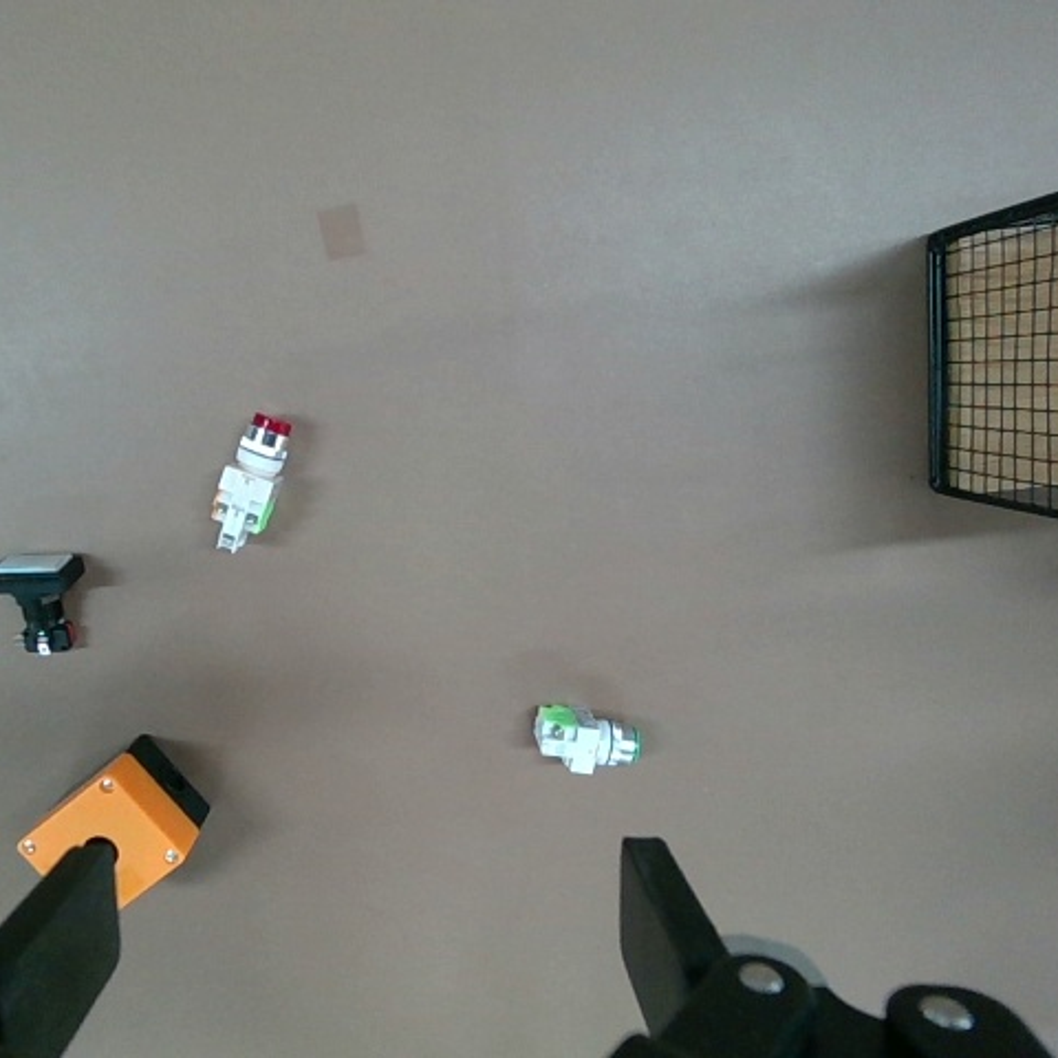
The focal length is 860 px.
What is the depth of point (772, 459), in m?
0.532
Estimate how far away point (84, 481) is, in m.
0.536
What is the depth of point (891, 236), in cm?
50.7
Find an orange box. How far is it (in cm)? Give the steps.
Position in the image: (139, 805)
Opposite edges: (79, 789), (159, 880)
Size in the image = √((159 − 79)² + (880 − 789)²) = 121 px
True size ≈ 7.3 cm
Depth = focal length × true size ÷ size in the image = 860 × 7.3 ÷ 121 = 51.9 cm
